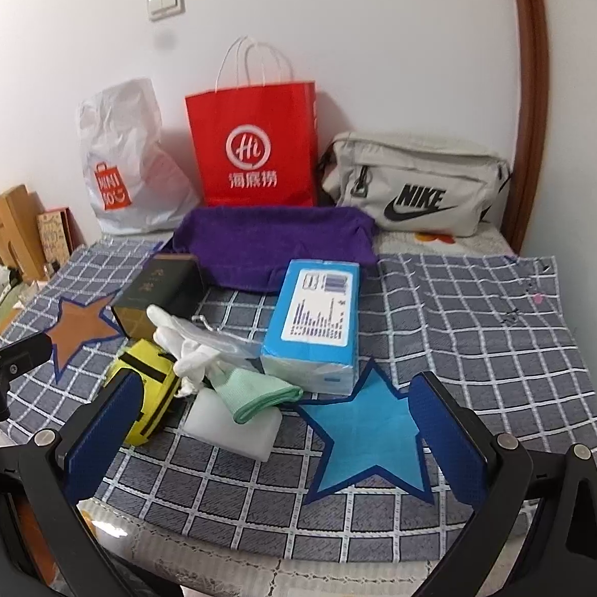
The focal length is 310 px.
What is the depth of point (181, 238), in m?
0.554
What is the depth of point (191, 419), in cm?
26.2
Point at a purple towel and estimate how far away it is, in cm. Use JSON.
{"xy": [245, 249], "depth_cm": 53.2}
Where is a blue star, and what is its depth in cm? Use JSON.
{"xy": [370, 435], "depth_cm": 25.8}
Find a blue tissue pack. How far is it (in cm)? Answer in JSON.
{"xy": [310, 340], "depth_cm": 29.3}
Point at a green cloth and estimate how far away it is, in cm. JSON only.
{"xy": [245, 391], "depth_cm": 25.5}
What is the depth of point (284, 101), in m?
0.482
